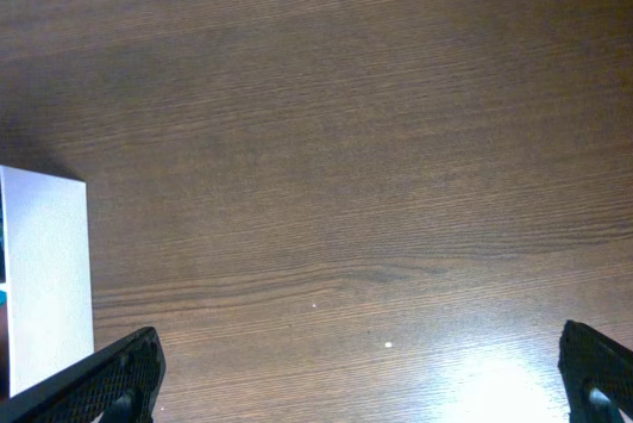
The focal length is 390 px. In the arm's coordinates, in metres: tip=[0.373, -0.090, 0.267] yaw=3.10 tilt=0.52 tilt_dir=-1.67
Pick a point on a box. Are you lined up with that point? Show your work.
Box: at (50, 340)
Where the gripper would land: (339, 269)
Offset right in the picture ≈ -0.229 m
Offset up in the picture ≈ -0.053 m
Picture right, in the arm's axes = (cos(yaw), sin(yaw)) = (cos(3.10), sin(3.10)) = (-0.999, 0.042)
Picture up, in the arm's axes = (-sin(yaw), cos(yaw)) = (-0.042, -0.999)
Move = offset right * picture right + offset up * picture up = -0.229 * (-0.999, 0.042) + (-0.053) * (-0.042, -0.999) = (0.231, 0.043) m
Goal = tip + move = (0.373, -0.090) + (0.231, 0.043) = (0.604, -0.047) m
Distance to move = sqrt(0.231^2 + 0.043^2) = 0.235 m
Lined up (within 0.02 m)? 0.235 >= 0.02, so no
